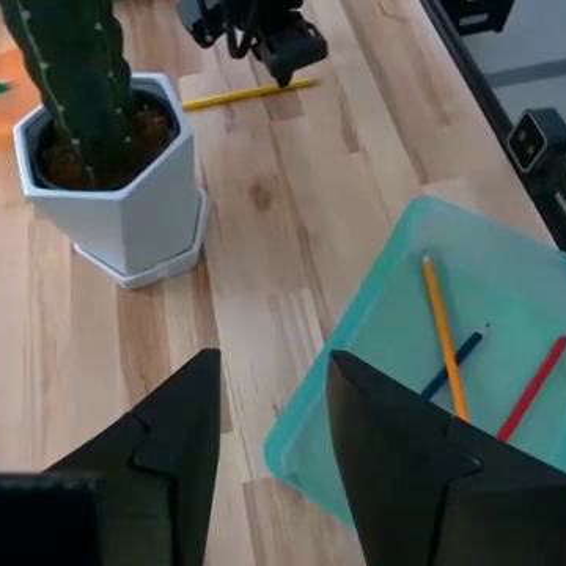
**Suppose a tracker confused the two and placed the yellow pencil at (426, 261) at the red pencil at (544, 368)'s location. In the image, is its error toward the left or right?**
Right

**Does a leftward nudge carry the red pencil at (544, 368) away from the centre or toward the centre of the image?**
Toward the centre

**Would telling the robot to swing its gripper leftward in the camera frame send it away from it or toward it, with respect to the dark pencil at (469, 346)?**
Away from it

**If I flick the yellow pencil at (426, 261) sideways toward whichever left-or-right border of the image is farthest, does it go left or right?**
Left

